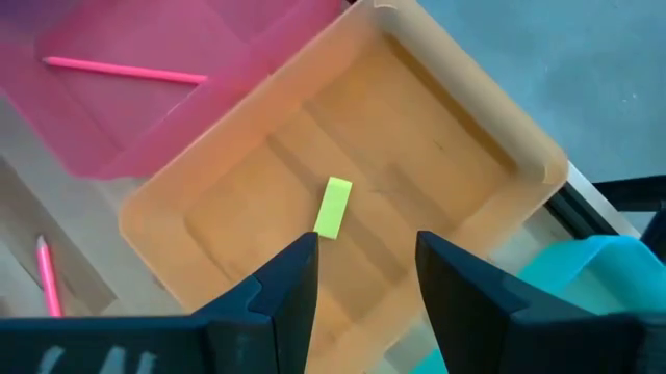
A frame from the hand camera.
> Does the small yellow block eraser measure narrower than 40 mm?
yes
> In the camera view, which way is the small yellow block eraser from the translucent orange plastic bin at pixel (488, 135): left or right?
left
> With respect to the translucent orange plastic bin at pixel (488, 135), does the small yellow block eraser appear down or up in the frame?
down
